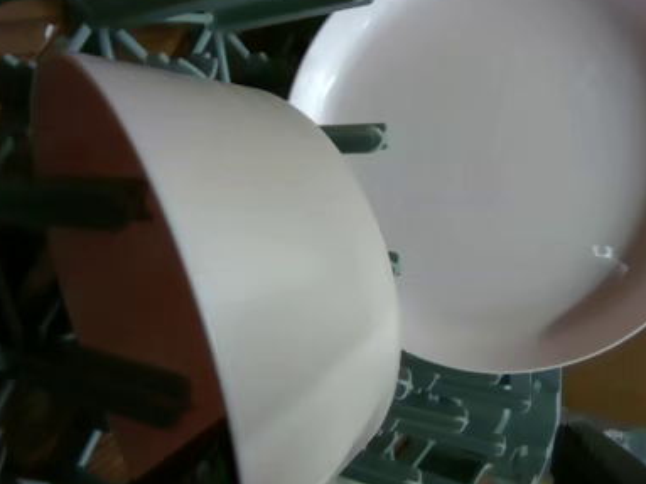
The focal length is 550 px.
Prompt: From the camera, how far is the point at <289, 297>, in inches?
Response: 3.9 in

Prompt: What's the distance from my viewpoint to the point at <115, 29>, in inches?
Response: 7.9 in

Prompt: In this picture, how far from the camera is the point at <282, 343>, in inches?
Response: 3.7 in

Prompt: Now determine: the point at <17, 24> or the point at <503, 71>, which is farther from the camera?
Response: the point at <503, 71>

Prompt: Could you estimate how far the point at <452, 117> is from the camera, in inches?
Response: 9.1 in

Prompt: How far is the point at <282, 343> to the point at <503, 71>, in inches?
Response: 6.8 in

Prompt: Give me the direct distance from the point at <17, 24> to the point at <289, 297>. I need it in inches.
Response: 5.9 in

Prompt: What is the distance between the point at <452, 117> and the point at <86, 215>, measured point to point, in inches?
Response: 5.9 in

